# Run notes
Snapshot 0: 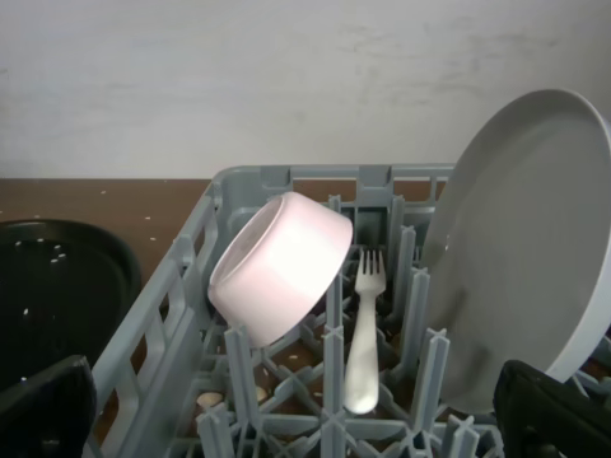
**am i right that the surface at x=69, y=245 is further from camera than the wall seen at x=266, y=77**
No

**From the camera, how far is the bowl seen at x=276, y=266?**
The bowl seen at x=276, y=266 sits about 10.0 in away.

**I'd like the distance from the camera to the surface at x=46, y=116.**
24.4 in from the camera.

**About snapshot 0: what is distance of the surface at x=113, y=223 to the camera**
Its depth is about 20.7 in.

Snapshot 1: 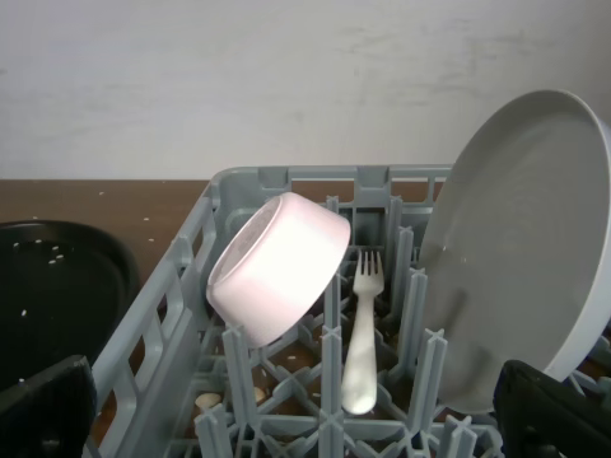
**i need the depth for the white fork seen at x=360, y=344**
Close to 11.5 in.

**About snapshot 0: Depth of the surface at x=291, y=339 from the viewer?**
That's 12.6 in.

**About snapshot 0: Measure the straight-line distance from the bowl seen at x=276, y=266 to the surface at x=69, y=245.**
13.2 in

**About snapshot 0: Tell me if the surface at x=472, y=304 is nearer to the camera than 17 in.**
Yes

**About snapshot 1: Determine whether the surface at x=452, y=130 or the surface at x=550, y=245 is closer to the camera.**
The closer one is the surface at x=550, y=245.

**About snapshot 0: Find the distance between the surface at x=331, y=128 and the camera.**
It's roughly 23.5 in from the lens.

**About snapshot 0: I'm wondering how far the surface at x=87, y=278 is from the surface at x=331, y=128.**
Estimated: 14.7 in.

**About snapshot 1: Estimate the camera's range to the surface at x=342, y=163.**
It's about 24.5 in away.

